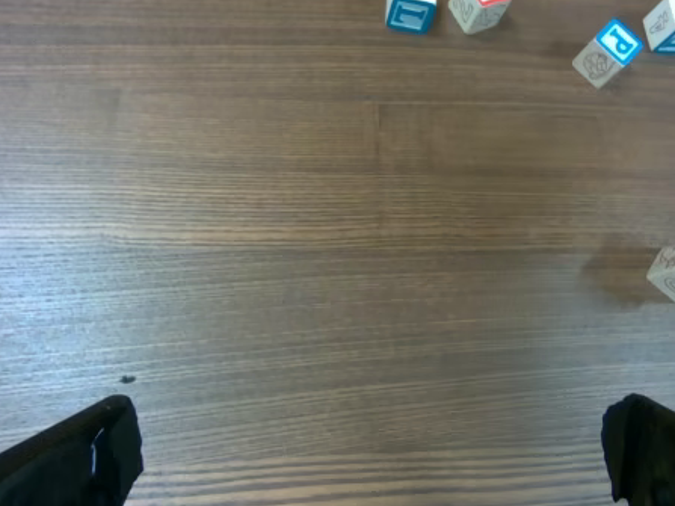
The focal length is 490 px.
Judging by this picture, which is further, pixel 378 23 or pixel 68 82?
pixel 378 23

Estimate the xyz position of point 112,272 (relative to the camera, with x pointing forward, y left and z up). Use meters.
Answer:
(0.287, 0.126, -0.011)

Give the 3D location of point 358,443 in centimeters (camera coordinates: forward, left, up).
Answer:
(27.8, -1.3, -10.8)

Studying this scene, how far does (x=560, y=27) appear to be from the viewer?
14.48 inches

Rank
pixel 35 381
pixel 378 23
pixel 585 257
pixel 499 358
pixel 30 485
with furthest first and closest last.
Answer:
pixel 378 23 > pixel 585 257 > pixel 499 358 > pixel 35 381 > pixel 30 485

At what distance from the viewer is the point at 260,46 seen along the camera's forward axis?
334 mm

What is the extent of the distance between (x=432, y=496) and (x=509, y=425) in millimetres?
62

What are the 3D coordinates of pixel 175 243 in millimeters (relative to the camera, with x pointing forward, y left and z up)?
(295, 93, 5)

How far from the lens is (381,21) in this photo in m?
0.350

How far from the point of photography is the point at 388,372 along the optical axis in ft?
0.948

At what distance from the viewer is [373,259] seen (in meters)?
0.305

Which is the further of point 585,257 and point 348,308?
point 585,257

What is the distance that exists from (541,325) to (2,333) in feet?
1.016

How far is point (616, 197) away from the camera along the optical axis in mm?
335

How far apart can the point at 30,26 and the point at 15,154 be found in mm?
87

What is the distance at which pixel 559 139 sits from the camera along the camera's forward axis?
342 millimetres

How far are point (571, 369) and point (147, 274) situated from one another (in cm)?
26.4

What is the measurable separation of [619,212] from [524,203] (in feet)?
0.241

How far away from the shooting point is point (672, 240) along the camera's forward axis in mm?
331

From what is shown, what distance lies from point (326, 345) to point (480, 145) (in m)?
0.172

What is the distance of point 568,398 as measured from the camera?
29.6cm

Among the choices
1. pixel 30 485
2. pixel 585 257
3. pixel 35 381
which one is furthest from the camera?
pixel 585 257

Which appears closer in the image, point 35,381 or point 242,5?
point 35,381
